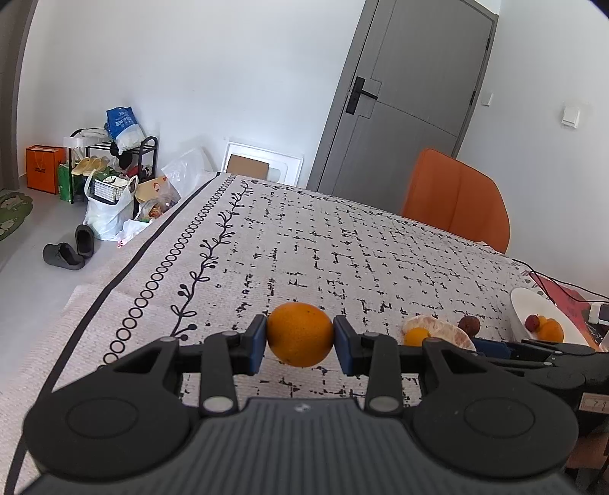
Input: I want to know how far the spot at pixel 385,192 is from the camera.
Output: I'd say 173.6 cm.
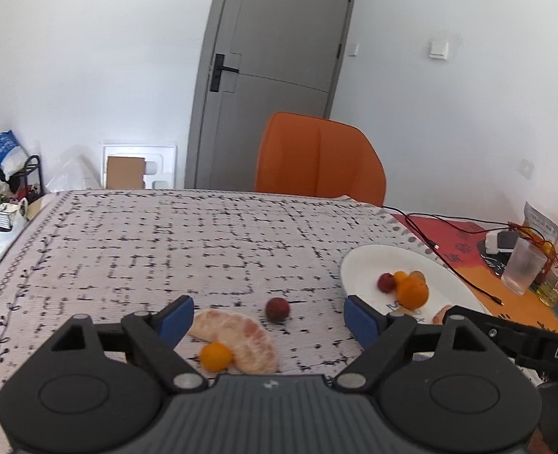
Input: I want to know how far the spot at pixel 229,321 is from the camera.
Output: I'd say 23.1 cm.
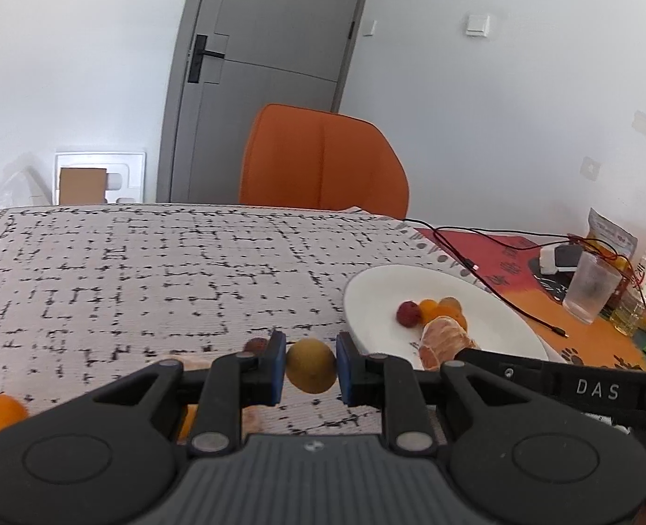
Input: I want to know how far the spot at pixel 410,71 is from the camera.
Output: I'd say 124.6 cm.
